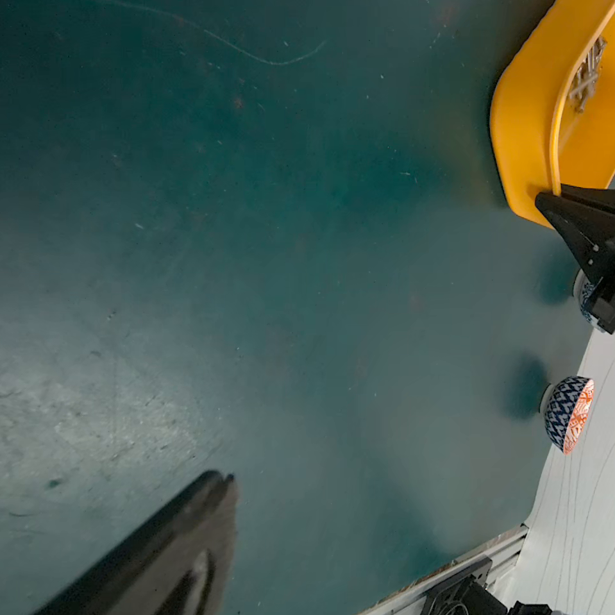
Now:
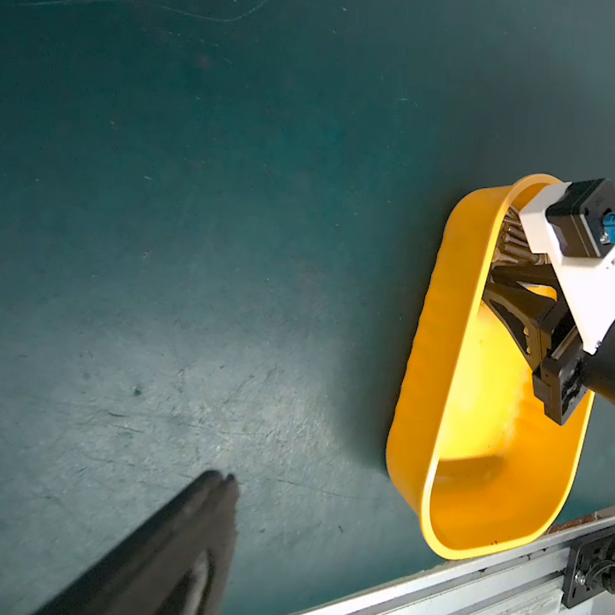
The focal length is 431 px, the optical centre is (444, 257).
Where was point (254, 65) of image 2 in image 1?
[286, 117]
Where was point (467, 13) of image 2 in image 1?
[475, 103]
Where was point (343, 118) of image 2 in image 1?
[352, 185]
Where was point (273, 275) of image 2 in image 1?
[245, 343]
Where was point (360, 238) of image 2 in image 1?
[336, 307]
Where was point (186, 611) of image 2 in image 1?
on the gripper
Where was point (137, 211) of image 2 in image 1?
[115, 264]
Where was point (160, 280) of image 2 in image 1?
[120, 347]
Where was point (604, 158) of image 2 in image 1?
[535, 247]
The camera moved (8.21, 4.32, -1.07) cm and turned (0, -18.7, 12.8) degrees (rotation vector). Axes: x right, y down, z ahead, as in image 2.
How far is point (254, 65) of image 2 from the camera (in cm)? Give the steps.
Same point in image 1: (286, 117)
Lens distortion: small, but non-square pixels can throw off triangulation
Estimated depth ≈ 22.5 cm
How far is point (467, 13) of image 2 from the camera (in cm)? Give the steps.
Same point in image 1: (475, 103)
Lens distortion: small, but non-square pixels can throw off triangulation
Estimated depth ≈ 30.6 cm
